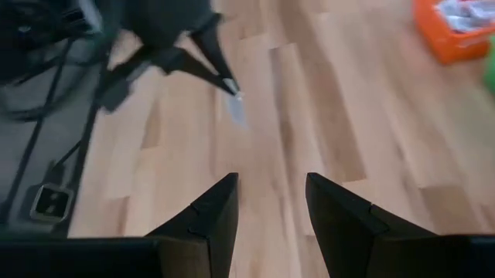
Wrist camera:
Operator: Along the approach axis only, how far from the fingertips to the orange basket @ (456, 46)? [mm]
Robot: About 195 mm
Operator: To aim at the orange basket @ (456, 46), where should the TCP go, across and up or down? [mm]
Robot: 213 mm to the right and 55 mm up
